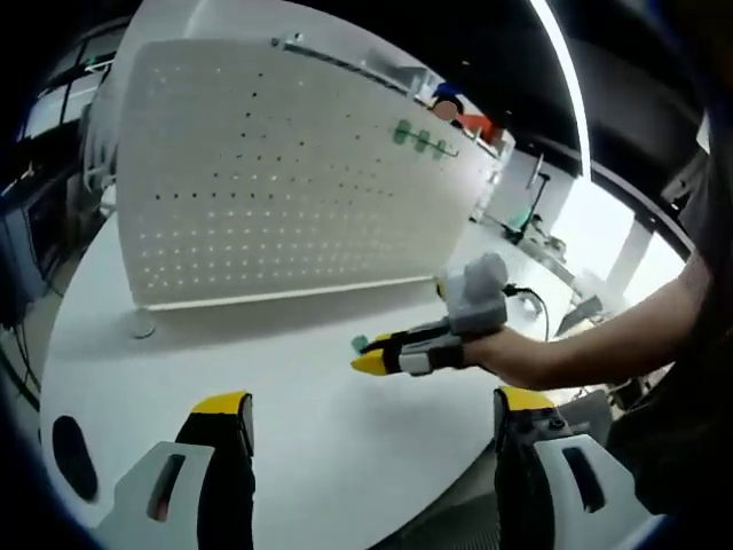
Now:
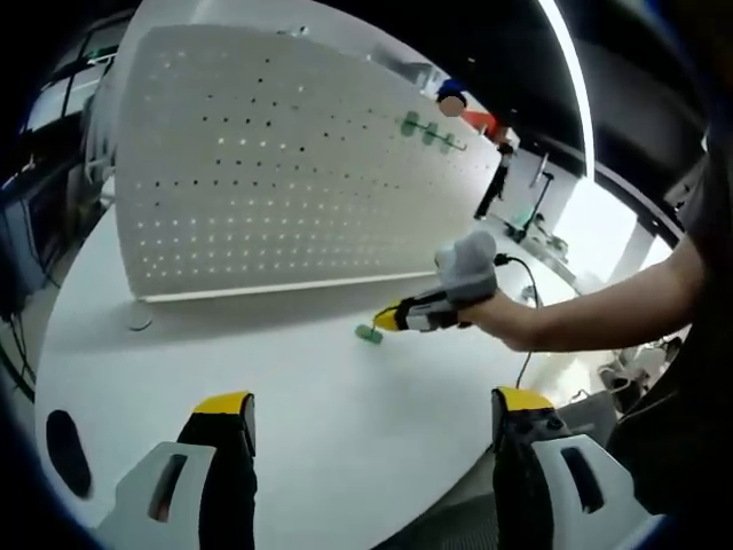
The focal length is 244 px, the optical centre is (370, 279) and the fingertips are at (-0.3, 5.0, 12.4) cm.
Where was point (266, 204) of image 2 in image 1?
[263, 215]
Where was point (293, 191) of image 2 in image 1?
[290, 202]
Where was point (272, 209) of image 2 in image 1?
[269, 219]
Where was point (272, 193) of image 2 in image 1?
[268, 203]
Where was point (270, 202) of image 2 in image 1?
[268, 212]
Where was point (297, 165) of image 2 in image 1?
[292, 176]
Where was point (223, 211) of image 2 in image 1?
[222, 222]
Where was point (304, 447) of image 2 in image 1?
[302, 453]
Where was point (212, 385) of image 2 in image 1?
[212, 388]
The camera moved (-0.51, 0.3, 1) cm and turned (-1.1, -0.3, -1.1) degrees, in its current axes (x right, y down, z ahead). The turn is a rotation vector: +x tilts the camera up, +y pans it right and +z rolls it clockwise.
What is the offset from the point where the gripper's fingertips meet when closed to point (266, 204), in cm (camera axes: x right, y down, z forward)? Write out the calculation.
Match in image 1: (263, 215)
Lens distortion: small
Corrected for the turn = (263, 215) rotated by (1.1, 0.3, 1.1) degrees = (265, 208)
Shift in y = 208 - 204 = 4 px, too small to triangulate
Depth by eye ≈ 29.2 cm
Right of the camera ≈ -13.9 cm
Down from the camera ≈ -10.0 cm
From the fingertips = (right, down, depth) - fingertips = (-13.9, -10.0, 29.2) - (-0.3, 5.0, 12.4) = (-13.6, -15.0, 16.8) cm
Between the fingers? no
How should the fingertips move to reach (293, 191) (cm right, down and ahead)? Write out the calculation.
Match in image 1: (290, 202)
Lens distortion: small
Corrected for the turn = (290, 202) rotated by (1.1, 0.3, 1.1) degrees = (292, 195)
Shift in y = 195 - 191 = 4 px, too small to triangulate
Depth by eye ≈ 30.3 cm
Right of the camera ≈ -10.4 cm
Down from the camera ≈ -11.9 cm
From the fingertips = (right, down, depth) - fingertips = (-10.4, -11.9, 30.3) - (-0.3, 5.0, 12.4) = (-10.1, -16.9, 17.9) cm
Between the fingers? no
